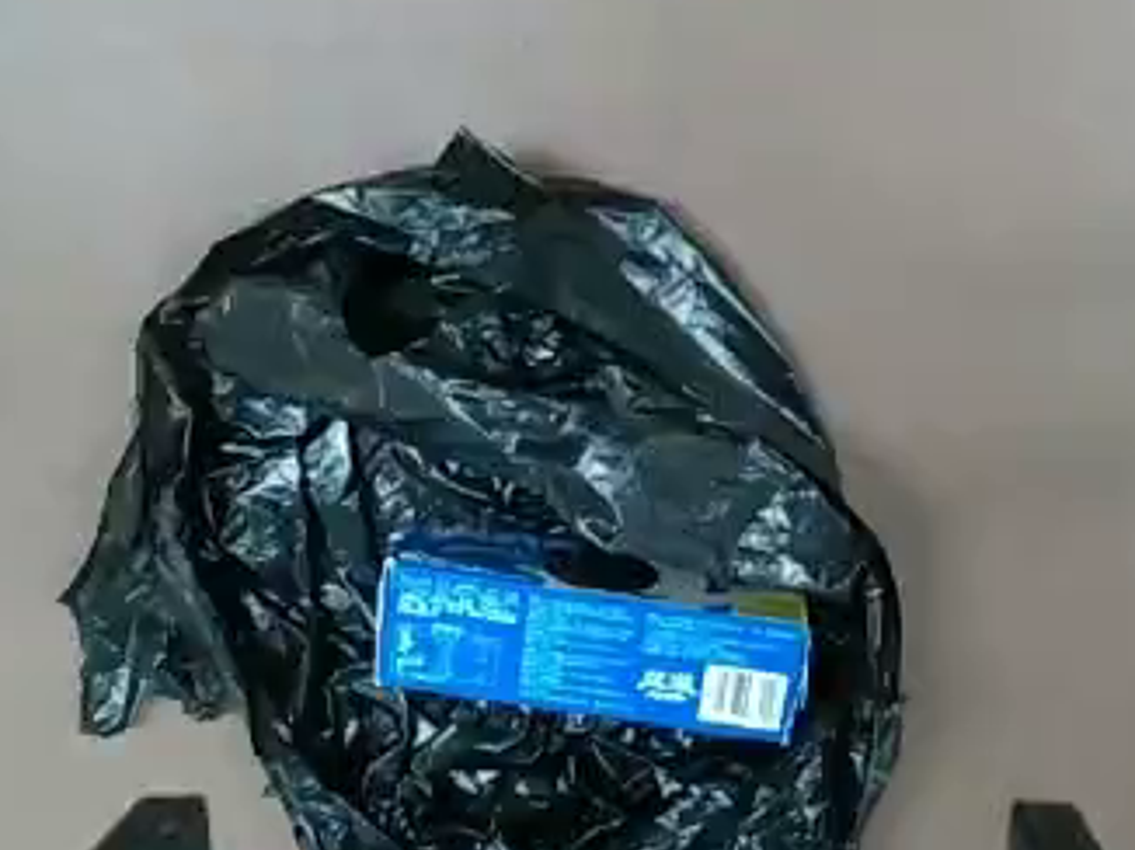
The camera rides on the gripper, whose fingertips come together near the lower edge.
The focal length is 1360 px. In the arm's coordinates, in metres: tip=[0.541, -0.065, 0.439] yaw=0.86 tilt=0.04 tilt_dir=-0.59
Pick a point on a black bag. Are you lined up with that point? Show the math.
Black bag: pixel (468, 346)
Where the gripper would land: (678, 360)
Gap right in the image ≈ -0.078 m
Gap up in the image ≈ 0.007 m
Image right, in the arm's axes = (cos(yaw), sin(yaw)) = (cos(0.86), sin(0.86)) = (0.652, 0.758)
Image up, in the arm's axes = (-sin(yaw), cos(yaw)) = (-0.758, 0.652)
Move = gap right × image right + gap up × image up = -0.078 × (0.652, 0.758) + 0.007 × (-0.758, 0.652) = (-0.056, -0.055) m
Target = tip + move = (0.541, -0.065) + (-0.056, -0.055) = (0.485, -0.120) m
Length of the move = √((-0.056)² + (-0.055)²) = 0.078 m
Lined up (within 0.02 m)? 0.078 ≥ 0.02, so no
